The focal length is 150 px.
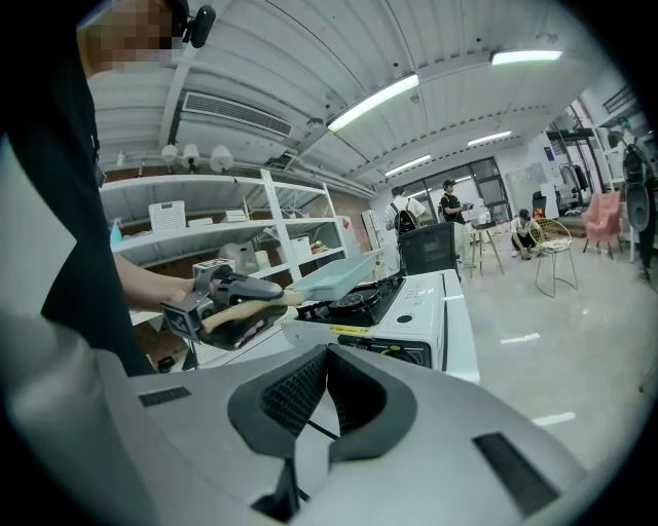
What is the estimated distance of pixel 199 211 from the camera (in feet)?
4.227

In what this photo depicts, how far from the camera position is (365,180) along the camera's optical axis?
447.5cm

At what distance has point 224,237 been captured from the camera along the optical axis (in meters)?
1.186

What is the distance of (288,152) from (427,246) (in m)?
2.292

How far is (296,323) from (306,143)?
271.8 cm

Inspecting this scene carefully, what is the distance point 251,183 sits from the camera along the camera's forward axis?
3.978 ft

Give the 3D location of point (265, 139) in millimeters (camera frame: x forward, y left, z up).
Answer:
(1500, 770, 1551)

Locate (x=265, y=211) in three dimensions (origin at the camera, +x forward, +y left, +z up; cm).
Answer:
(200.1, 87.9, 76.8)

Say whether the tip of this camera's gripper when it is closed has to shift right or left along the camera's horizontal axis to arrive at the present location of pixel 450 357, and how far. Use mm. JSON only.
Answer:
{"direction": "right", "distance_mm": 204}

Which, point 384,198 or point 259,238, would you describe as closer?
point 259,238

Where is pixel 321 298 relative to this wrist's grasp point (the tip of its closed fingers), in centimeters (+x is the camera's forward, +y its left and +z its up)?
(18.4, 0.8, -0.8)

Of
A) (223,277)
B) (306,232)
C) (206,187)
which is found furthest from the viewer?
(306,232)

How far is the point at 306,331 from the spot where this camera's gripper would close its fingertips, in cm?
21.6

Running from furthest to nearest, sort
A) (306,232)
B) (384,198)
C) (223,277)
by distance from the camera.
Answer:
(384,198), (306,232), (223,277)

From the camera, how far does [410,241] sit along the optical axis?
1262 mm

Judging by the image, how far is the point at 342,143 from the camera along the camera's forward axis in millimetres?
2503

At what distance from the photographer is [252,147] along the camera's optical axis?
1534 mm

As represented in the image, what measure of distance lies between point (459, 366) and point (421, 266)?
4.471ft

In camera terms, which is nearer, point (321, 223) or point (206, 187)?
point (206, 187)

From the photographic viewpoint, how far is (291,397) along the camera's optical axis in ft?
0.230

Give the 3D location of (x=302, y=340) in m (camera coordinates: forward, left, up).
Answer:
(0.323, 0.058, -0.165)

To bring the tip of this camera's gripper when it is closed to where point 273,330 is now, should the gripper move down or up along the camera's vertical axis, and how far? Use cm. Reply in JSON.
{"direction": "down", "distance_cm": 18.7}

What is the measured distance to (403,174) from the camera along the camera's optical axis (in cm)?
461.8

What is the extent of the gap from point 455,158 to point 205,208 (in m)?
6.395

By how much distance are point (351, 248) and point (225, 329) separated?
2.310 metres

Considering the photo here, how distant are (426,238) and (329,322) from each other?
1.289m

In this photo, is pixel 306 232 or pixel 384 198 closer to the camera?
pixel 306 232
